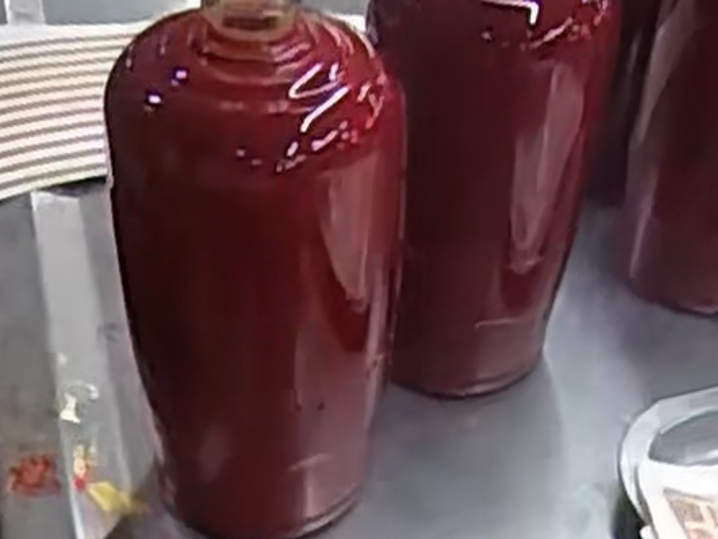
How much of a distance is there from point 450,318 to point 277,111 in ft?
0.476

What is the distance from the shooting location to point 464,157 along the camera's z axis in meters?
0.413

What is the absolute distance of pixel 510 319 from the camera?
449 millimetres

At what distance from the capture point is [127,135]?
1.129ft

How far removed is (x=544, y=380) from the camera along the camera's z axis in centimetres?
48.9

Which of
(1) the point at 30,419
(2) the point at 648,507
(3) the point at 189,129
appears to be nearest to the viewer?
(3) the point at 189,129

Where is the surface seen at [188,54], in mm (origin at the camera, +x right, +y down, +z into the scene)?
(-46, -58, 333)

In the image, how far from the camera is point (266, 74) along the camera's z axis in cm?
32.4

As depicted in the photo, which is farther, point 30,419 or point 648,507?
point 30,419

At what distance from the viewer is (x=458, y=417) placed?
47.5 centimetres

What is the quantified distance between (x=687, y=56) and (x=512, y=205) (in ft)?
0.420

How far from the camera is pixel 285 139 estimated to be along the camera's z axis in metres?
0.324

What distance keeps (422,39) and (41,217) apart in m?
0.220

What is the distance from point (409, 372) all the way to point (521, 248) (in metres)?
0.068

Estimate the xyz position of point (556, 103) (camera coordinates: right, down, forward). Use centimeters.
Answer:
(6.7, -5.6, 40.8)

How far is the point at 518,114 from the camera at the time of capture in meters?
0.403

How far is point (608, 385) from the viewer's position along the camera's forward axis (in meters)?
0.485

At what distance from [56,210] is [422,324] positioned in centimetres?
19.0

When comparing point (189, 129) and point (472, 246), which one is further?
point (472, 246)

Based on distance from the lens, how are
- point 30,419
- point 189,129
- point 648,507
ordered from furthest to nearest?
point 30,419 → point 648,507 → point 189,129

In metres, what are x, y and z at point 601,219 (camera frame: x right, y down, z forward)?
(0.119, -0.025, 0.587)
